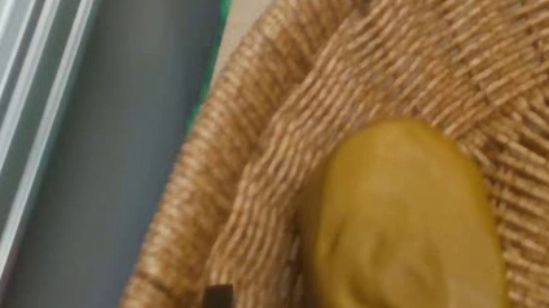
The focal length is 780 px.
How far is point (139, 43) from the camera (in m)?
0.647
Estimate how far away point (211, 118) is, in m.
0.209
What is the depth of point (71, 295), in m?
0.591
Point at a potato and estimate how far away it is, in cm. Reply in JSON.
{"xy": [409, 307], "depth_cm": 19.1}
